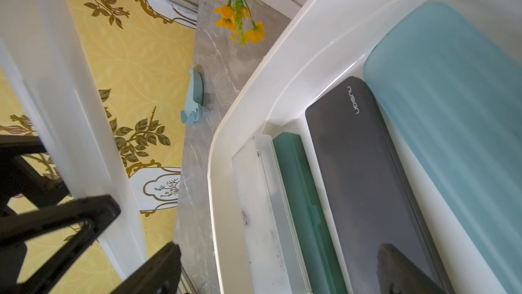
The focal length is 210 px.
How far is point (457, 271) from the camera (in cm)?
15.2
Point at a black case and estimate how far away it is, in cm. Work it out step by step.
Pixel: (368, 180)
Edges: (331, 212), (408, 182)
Size in pixels = √((408 - 331)² + (212 - 182)²) = 83 px
True size ≈ 7.2 cm
Depth = focal length · true size / size in pixels = 210 · 7.2 / 83 = 18.2 cm
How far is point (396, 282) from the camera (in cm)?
8.1
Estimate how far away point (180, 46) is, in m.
0.688
